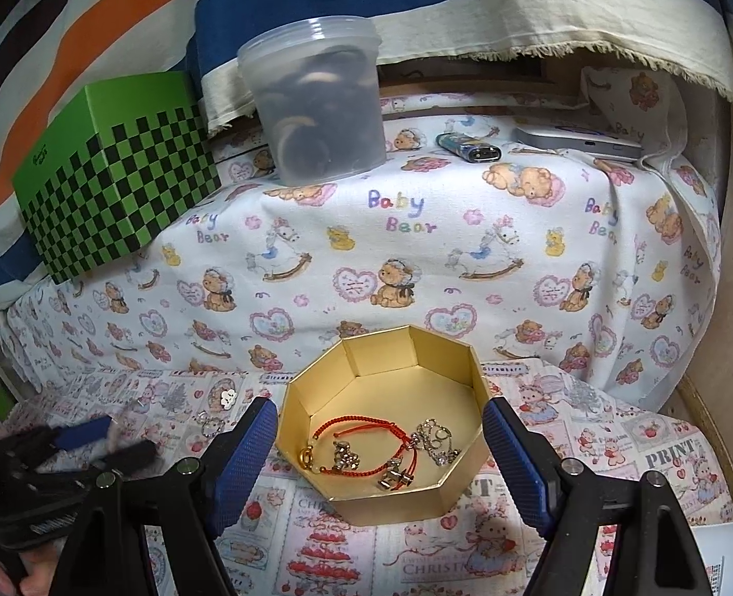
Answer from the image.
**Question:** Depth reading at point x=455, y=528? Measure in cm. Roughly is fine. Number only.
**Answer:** 13

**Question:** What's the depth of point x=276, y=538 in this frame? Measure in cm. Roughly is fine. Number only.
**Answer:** 14

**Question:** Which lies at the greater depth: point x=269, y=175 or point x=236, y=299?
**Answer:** point x=269, y=175

